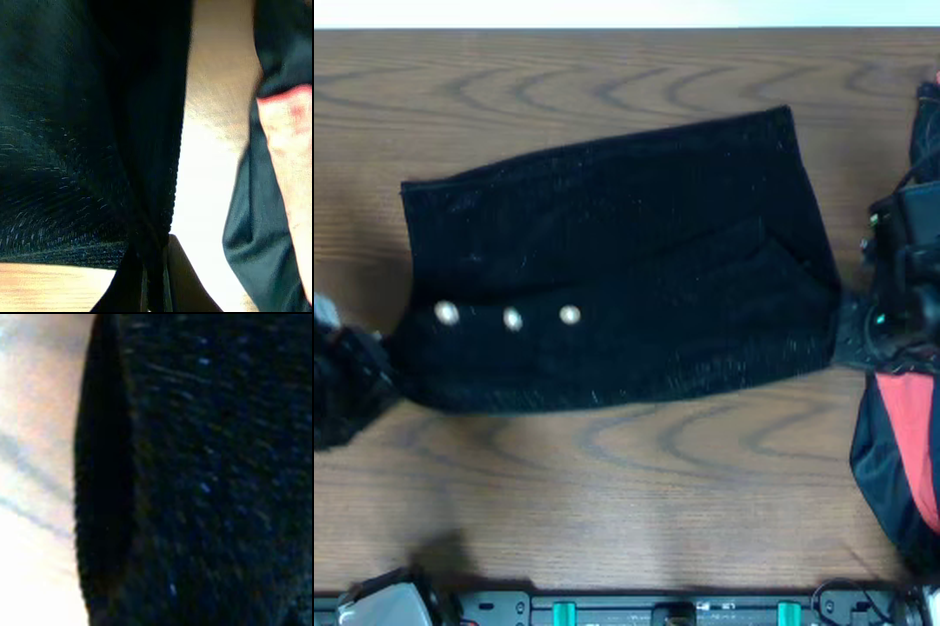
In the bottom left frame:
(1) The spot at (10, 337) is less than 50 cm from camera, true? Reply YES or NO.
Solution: YES
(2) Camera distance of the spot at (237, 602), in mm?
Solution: 71
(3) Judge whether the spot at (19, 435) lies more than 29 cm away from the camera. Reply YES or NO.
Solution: NO
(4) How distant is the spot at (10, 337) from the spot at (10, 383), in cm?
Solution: 1.9
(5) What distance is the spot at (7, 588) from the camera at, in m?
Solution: 0.262
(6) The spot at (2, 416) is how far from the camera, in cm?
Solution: 21.6
